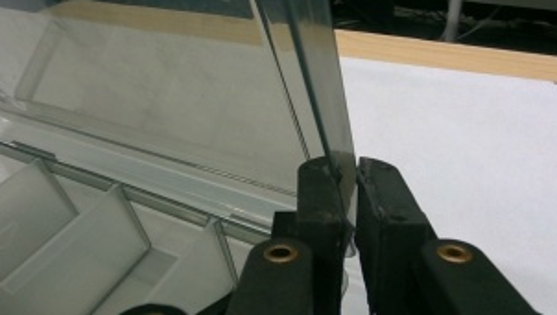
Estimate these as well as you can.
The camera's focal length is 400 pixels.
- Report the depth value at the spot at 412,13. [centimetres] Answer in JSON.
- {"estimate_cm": 187.1}
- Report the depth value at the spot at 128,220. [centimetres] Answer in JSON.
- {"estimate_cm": 17.5}
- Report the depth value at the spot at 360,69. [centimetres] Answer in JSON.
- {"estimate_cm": 30.0}
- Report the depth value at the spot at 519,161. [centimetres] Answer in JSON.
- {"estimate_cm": 20.4}
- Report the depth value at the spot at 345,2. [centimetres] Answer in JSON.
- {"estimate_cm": 179.3}
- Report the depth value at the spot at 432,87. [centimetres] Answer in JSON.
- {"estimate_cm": 26.8}
